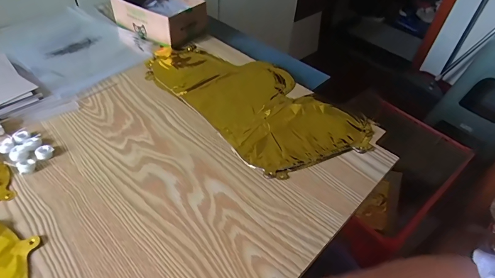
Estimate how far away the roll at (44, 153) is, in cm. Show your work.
Edge pixels: (34, 152), (53, 152)
Real span ≈ 2.7 cm
Apparent span = 53 - 34 = 19 px
Focal length ≈ 300 px
Distance = focal length × real span / apparent span = 300 × 2.7 / 19 = 42.6 cm
